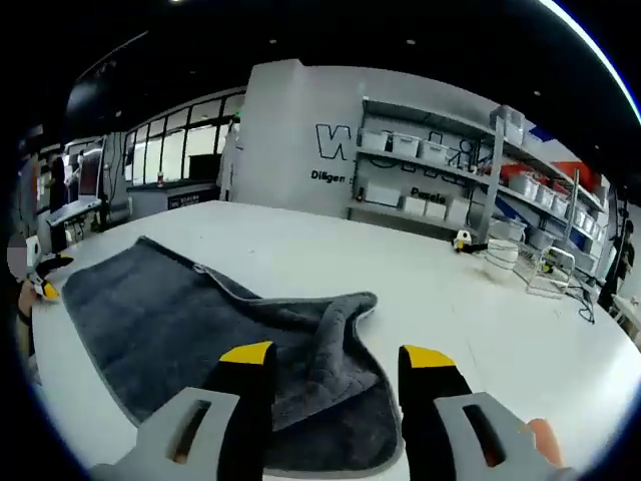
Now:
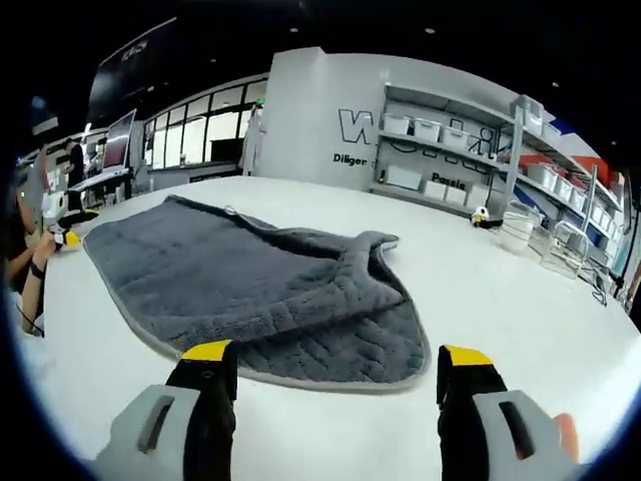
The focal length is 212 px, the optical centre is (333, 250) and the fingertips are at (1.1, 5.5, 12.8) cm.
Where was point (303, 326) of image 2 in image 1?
[287, 426]
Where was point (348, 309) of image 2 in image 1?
[325, 405]
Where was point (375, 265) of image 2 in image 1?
[350, 342]
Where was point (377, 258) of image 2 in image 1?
[352, 334]
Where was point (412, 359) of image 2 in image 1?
[386, 447]
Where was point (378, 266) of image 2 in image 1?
[353, 343]
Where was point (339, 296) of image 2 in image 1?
[316, 395]
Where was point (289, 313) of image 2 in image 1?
[273, 416]
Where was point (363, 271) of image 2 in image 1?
[338, 353]
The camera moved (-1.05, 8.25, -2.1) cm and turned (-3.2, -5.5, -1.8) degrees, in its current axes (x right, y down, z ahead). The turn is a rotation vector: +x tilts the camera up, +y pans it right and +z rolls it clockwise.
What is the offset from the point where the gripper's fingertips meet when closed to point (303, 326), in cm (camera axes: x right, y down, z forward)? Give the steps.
In image 1: (287, 426)
Lens distortion: too large to triangulate
Depth by eye ≈ 17.8 cm
Right of the camera ≈ -2.6 cm
Down from the camera ≈ 6.7 cm
Offset = (right, down, depth) - fingertips = (-2.6, 6.7, 17.8) - (1.1, 5.5, 12.8) = (-3.7, 1.2, 5.0) cm
Between the fingers? no
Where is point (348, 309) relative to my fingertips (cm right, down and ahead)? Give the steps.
In image 1: (325, 405)
Lens distortion: too large to triangulate
Depth by eye ≈ 18.5 cm
Right of the camera = (x - centre x) × depth / focal length = (348 - 333) × 18.5 / 212 = 1.3 cm
Down from the camera = (y - centre y) × depth / focal length = (309 - 250) × 18.5 / 212 = 5.1 cm
Offset = (right, down, depth) - fingertips = (1.3, 5.1, 18.5) - (1.1, 5.5, 12.8) = (0.2, -0.4, 5.7) cm
Between the fingers? no
